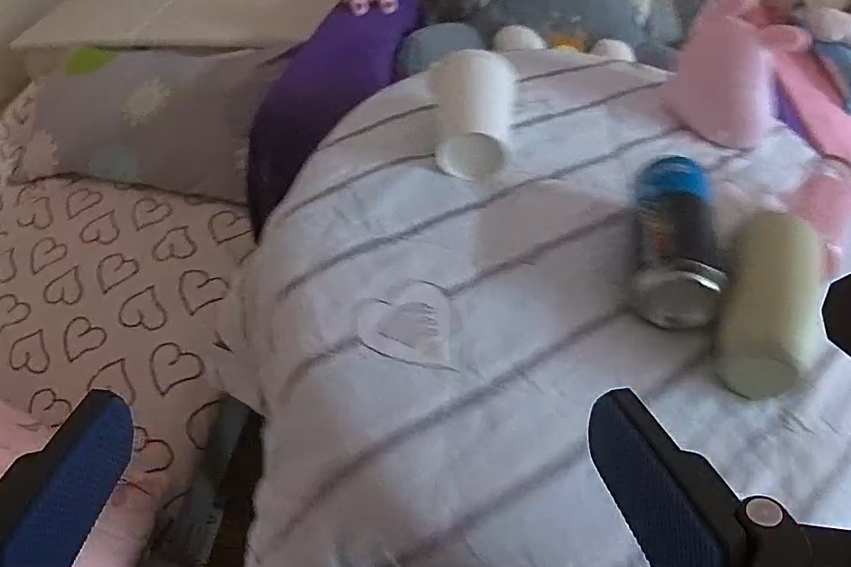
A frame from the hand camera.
Report the depth value at the white paper cup located at (471, 87). Give it in mm. Digits only. Answer: 415
width check, the white paper cup located at (471, 87) vs 110 mm: is it wider
(yes/no) Answer: No
depth from camera for the striped quilt located at (426, 335)
Give it in mm. Digits only. Answer: 325
